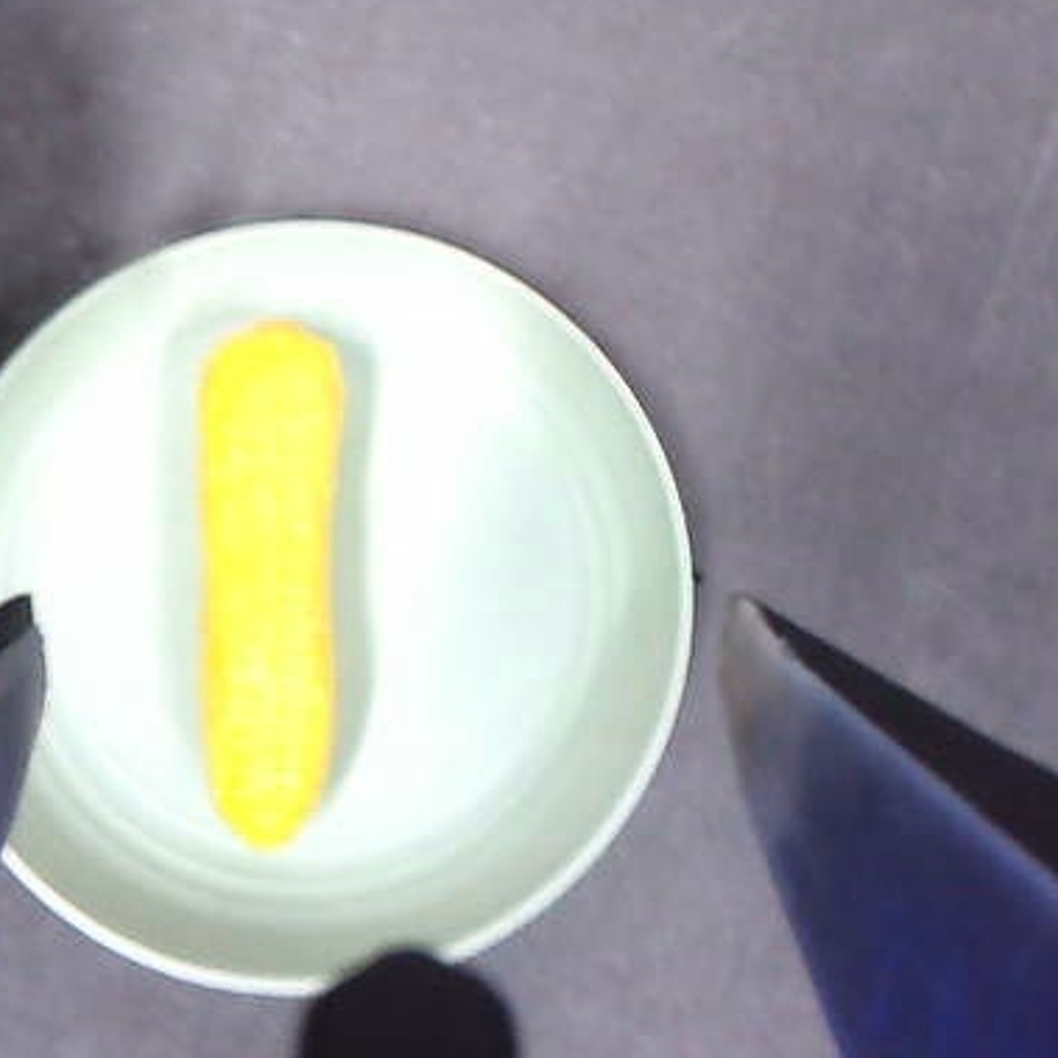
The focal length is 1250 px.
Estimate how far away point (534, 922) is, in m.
0.329
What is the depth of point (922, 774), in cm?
9.3
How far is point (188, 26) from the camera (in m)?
0.406
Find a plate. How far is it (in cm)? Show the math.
Pixel: (548, 559)
Opposite edges: (168, 250), (457, 958)
Size in the image = sqrt((457 - 168)^2 + (958 - 250)^2) = 765 px
Real size ≈ 19.9 cm
Distance = focal length * real size / size in the image = 1250 * 19.9 / 765 = 32.5 cm
